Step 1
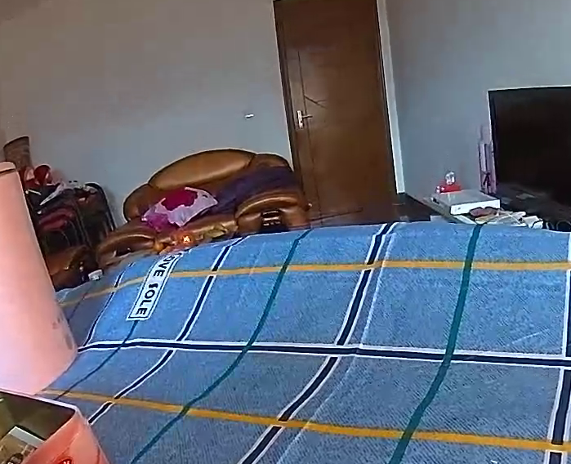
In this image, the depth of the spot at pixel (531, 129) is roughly 168.0 cm.
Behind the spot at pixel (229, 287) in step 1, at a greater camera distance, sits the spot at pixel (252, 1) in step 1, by 368.7 cm.
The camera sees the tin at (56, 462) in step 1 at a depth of 23.4 cm.
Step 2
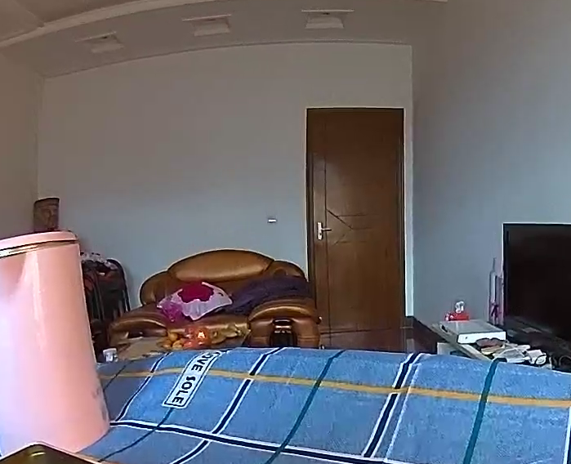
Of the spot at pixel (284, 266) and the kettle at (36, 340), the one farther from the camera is the spot at pixel (284, 266).
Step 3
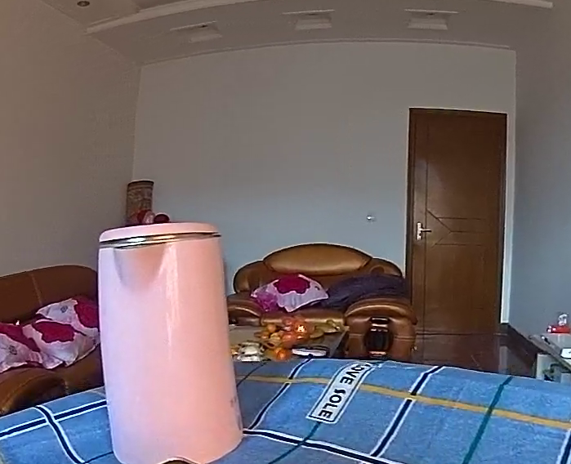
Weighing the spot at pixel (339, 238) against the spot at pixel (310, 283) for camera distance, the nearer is the spot at pixel (310, 283).
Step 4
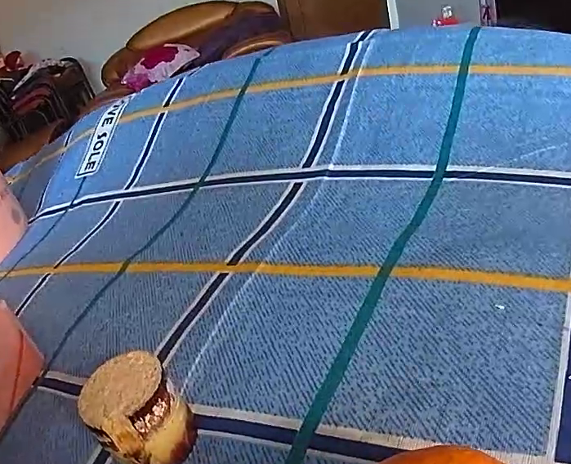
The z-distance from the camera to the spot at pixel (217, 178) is 32.4 cm.
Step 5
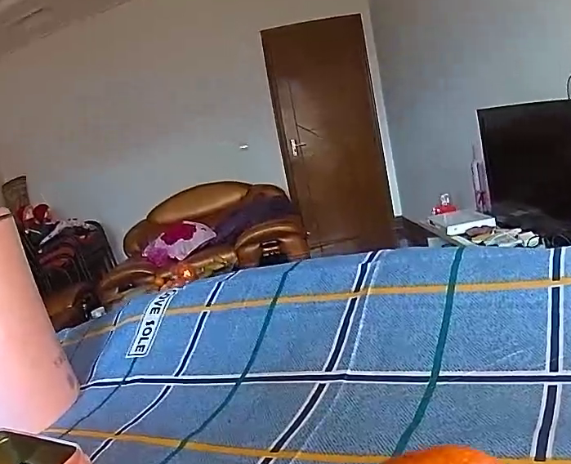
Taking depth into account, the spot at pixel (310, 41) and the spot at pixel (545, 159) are 320.3 cm apart.
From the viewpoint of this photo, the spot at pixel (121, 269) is 361.1 cm away.
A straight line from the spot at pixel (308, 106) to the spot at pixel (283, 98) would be 23.6 cm long.
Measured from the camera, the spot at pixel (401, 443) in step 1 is 23.1 cm away.
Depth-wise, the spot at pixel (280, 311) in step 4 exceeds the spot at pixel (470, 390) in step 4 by 6.0 cm.
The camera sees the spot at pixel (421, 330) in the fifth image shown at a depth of 33.8 cm.
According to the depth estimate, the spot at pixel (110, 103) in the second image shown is 448.5 cm from the camera.
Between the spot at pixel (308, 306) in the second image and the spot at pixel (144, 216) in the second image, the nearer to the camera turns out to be the spot at pixel (308, 306) in the second image.
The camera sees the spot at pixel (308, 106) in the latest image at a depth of 440.5 cm.
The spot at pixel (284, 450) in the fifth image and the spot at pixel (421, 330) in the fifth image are 13.0 cm apart.
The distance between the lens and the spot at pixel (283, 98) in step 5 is 437.8 cm.
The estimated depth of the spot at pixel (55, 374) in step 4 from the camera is 22.2 cm.
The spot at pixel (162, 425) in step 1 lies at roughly 30.7 cm from the camera.
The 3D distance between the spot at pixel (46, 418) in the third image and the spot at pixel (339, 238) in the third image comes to 398.1 cm.
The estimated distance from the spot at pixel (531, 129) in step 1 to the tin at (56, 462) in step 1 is 183.2 cm.
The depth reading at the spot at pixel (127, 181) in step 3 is 465.2 cm.
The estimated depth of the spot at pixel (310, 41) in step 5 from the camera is 432.4 cm.
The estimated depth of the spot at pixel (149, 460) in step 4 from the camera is 14.7 cm.
